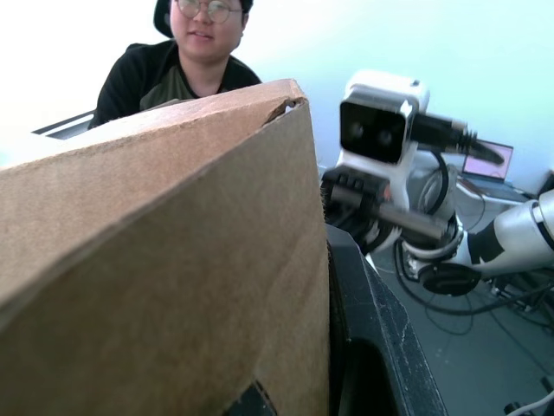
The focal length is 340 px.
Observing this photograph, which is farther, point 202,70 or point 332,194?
point 202,70

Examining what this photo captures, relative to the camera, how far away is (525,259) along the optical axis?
345 millimetres

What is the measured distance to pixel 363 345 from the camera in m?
0.059

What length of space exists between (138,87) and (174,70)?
10.8 centimetres

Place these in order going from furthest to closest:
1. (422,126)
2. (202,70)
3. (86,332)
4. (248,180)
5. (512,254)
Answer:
(202,70)
(512,254)
(422,126)
(248,180)
(86,332)

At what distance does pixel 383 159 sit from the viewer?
0.207 m

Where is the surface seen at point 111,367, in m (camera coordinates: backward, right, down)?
(-0.039, -0.019, 0.019)

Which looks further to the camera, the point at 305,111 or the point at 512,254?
the point at 512,254

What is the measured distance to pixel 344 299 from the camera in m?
0.065

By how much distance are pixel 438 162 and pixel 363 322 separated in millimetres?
270

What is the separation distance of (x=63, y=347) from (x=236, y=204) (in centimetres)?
3.1

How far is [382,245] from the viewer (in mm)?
233

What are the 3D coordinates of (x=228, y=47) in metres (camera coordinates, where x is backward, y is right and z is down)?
(-0.874, -0.126, -0.412)

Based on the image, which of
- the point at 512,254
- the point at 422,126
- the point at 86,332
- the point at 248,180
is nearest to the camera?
the point at 86,332

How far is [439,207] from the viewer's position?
0.308m

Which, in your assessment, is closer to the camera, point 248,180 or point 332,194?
point 248,180

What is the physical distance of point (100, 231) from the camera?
0.136 feet

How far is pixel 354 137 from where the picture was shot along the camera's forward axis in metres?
0.211

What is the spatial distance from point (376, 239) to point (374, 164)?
4.8 cm

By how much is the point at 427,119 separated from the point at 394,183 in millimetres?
42

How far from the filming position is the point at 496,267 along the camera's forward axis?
0.365 m

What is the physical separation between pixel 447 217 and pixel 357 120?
0.177 m

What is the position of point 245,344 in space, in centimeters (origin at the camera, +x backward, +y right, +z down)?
(-5.5, -0.5, 2.2)
